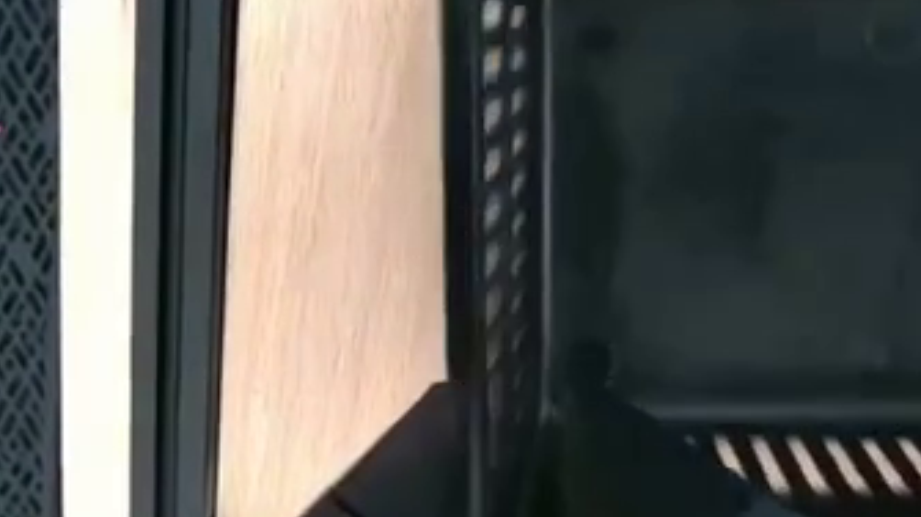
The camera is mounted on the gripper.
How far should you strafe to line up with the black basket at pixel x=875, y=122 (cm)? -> 7.4 cm to the right
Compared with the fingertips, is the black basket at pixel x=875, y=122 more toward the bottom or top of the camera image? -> top
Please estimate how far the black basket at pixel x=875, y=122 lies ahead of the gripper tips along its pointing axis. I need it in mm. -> 71 mm
